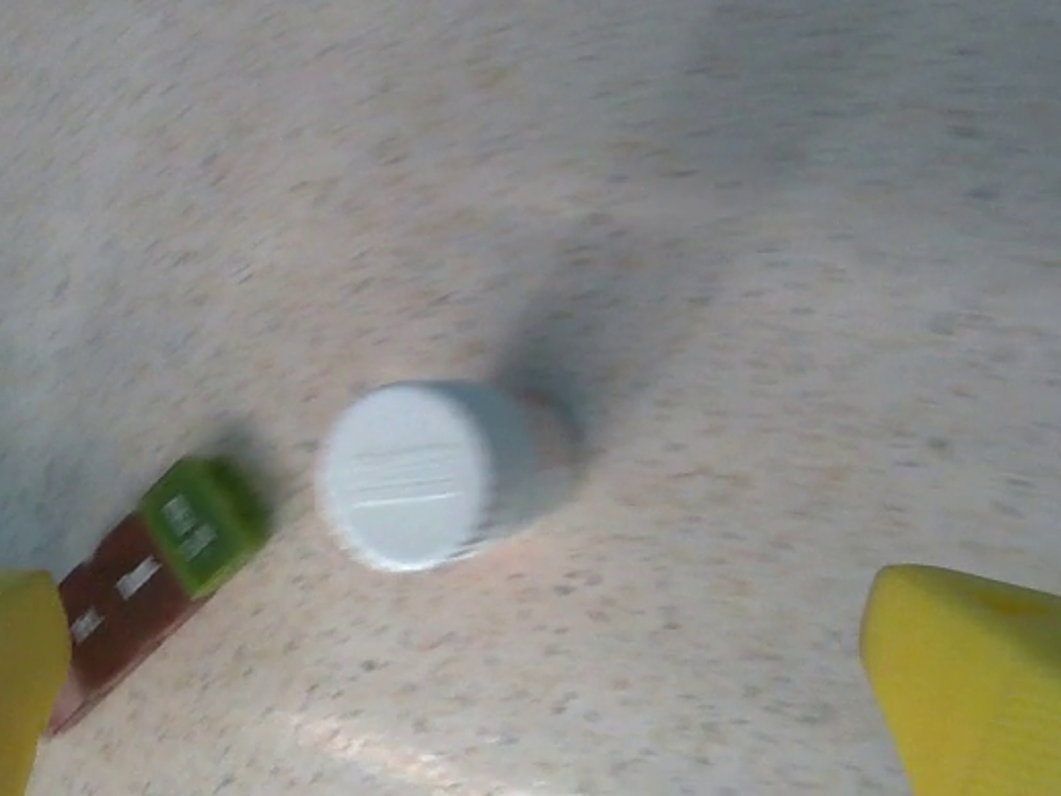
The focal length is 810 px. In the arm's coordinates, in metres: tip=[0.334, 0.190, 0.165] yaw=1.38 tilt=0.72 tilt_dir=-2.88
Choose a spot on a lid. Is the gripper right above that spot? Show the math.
Lid: at (408, 467)
Spot straight below the gripper: (650, 510)
Gap right in the picture ≈ -0.040 m
Gap up in the picture ≈ 0.015 m
Picture right, in the arm's axes = (cos(yaw), sin(yaw)) = (cos(1.38), sin(1.38)) = (0.190, 0.982)
Picture up, in the arm's axes = (-sin(yaw), cos(yaw)) = (-0.982, 0.190)
Move = gap right * picture right + gap up * picture up = -0.040 * (0.190, 0.982) + 0.015 * (-0.982, 0.190) = (-0.022, -0.036) m
New position = tip + move = (0.334, 0.190) + (-0.022, -0.036) = (0.312, 0.154) m
Distance to move = sqrt((-0.022)^2 + (-0.036)^2) = 0.042 m
Lined up (within 0.02 m)? 0.042 >= 0.02, so no
